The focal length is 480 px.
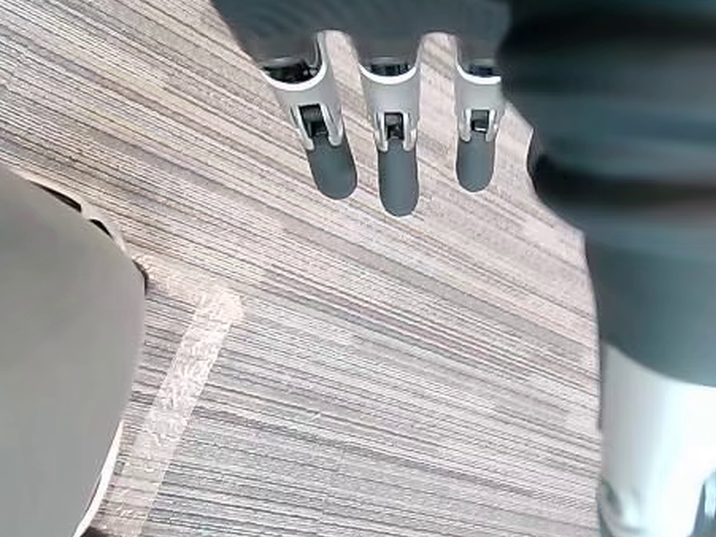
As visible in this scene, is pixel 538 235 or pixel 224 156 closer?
pixel 224 156

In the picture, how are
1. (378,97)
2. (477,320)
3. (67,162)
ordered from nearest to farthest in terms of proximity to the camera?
(378,97) → (67,162) → (477,320)

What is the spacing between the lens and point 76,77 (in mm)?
478

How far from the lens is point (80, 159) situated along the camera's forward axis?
47.7 cm

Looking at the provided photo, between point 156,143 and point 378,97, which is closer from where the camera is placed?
point 378,97

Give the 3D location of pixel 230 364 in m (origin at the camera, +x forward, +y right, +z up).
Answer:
(0.520, -0.129, -0.100)

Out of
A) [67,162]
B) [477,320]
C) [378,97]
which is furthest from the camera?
[477,320]

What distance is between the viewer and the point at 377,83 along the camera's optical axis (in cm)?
14.3

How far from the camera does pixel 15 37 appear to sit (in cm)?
46.5

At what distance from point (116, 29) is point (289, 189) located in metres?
0.211

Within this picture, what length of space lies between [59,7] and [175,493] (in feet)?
1.535

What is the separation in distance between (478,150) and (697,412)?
0.453ft

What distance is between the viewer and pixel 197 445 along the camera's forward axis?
1.674 feet

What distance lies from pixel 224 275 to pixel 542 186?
0.483 meters

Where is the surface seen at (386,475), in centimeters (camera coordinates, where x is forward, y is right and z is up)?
(58.1, 3.6, -25.1)

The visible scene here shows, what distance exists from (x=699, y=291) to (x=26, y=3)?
22.95 inches

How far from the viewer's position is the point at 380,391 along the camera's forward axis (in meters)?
0.578

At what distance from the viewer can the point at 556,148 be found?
5.8 cm

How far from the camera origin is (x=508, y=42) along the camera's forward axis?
0.060 metres

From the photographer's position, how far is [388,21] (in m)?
0.077

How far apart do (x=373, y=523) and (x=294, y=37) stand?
59.8cm

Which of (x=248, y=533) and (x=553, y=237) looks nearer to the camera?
(x=248, y=533)

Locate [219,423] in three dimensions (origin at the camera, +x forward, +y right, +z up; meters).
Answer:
(0.517, -0.139, -0.159)
